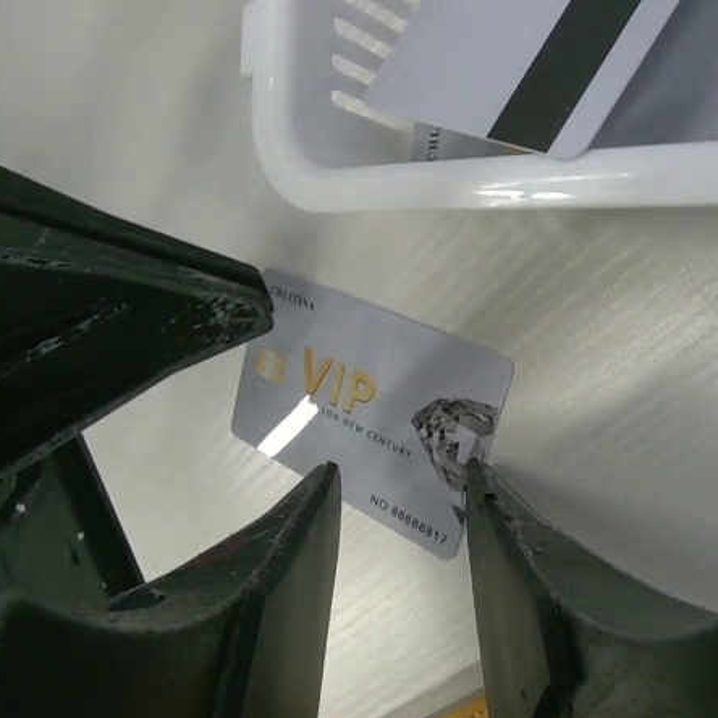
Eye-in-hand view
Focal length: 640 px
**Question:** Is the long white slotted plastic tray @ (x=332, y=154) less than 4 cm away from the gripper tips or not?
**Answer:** no

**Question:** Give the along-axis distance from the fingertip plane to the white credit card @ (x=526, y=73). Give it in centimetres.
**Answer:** 2.4 cm

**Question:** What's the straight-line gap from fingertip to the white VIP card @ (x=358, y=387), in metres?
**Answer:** 0.033 m

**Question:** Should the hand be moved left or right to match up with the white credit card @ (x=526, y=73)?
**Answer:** right

